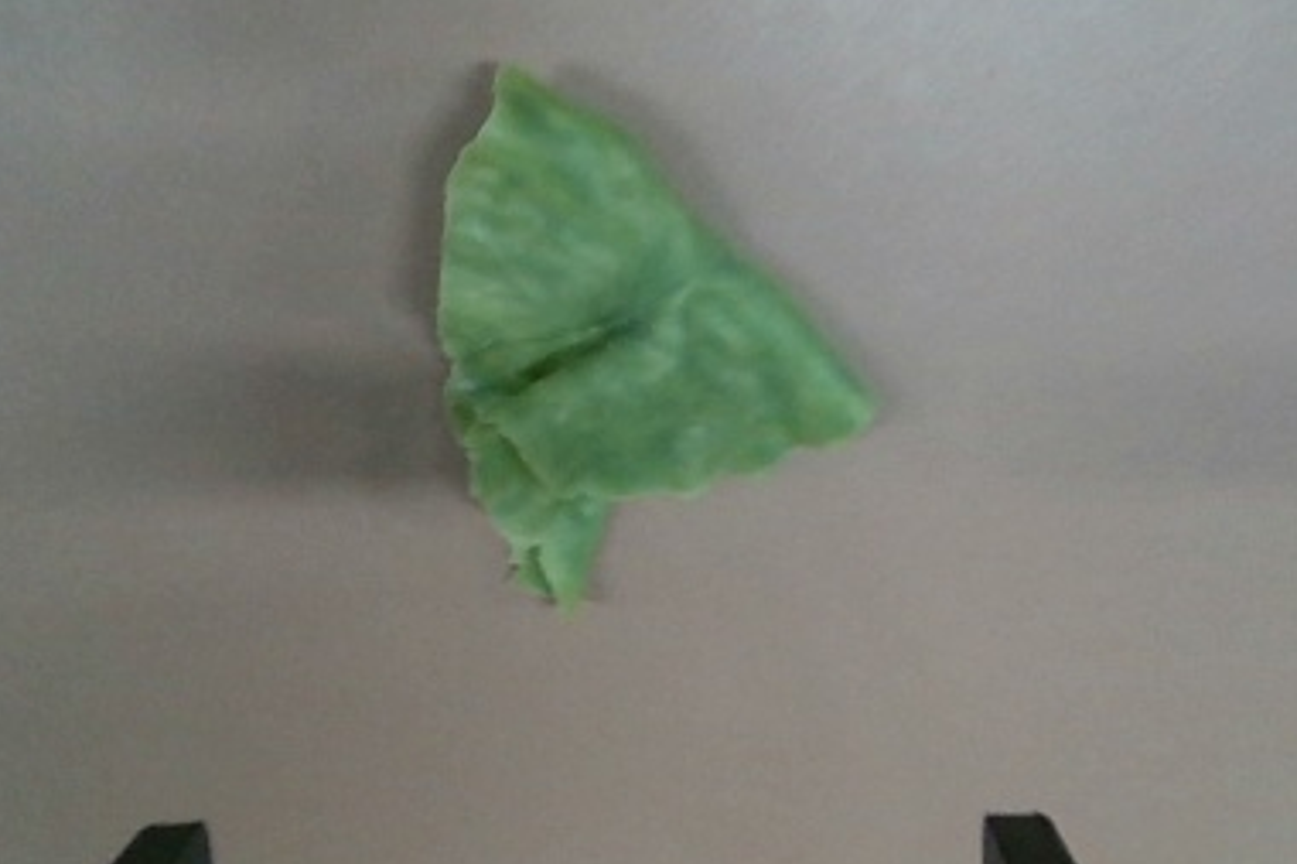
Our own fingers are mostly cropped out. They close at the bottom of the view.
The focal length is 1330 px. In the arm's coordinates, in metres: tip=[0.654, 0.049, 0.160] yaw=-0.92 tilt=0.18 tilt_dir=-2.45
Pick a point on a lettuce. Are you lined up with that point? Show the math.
Lettuce: pixel (616, 336)
Where the gripper would land: (631, 431)
Gap right in the picture: about -0.003 m
Gap up in the picture: about 0.022 m
Picture right, in the arm's axes = (cos(yaw), sin(yaw)) = (cos(-0.92), sin(-0.92)) = (0.606, -0.796)
Picture up, in the arm's axes = (-sin(yaw), cos(yaw)) = (0.796, 0.606)
Move = gap right * picture right + gap up * picture up = -0.003 * (0.606, -0.796) + 0.022 * (0.796, 0.606) = (0.016, 0.016) m
New position = tip + move = (0.654, 0.049) + (0.016, 0.016) = (0.670, 0.065) m
Distance to move = sqrt(0.016^2 + 0.016^2) = 0.023 m
Lined up (within 0.02 m)? 0.023 >= 0.02, so no
